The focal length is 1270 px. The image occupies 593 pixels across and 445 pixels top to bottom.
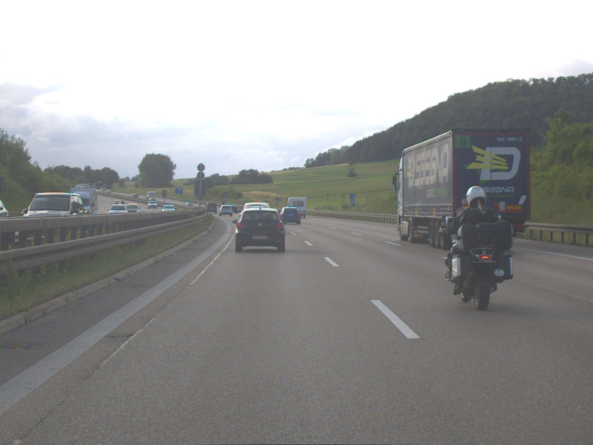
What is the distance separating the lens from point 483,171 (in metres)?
40.5

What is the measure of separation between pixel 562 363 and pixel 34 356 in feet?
17.1

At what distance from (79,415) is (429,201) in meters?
41.6

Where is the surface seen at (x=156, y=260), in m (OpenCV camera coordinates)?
(-3.54, 0.94, 32.07)

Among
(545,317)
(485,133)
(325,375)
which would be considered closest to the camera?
(325,375)

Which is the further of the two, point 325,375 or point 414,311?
point 414,311

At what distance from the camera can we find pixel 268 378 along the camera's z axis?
11244 mm

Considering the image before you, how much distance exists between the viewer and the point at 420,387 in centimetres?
1078

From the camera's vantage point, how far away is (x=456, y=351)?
13.4 meters

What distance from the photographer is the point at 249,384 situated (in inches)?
428

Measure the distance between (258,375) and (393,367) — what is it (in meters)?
1.39

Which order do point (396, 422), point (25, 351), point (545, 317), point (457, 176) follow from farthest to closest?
point (457, 176) → point (545, 317) → point (25, 351) → point (396, 422)

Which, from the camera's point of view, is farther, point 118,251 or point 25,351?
point 118,251

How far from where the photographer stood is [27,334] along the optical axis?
14806 millimetres

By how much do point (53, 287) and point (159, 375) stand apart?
8.76m

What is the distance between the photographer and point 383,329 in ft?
51.2

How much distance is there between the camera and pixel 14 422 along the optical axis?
8975 millimetres

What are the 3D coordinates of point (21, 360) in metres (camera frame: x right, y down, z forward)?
(-2.69, 1.34, 12.42)

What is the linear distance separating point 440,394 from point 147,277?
16.4 m

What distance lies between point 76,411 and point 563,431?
351 cm

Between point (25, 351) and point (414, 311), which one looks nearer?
point (25, 351)

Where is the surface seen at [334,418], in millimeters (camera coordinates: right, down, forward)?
(274, 1401, 9159)

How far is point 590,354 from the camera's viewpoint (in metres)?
13.1
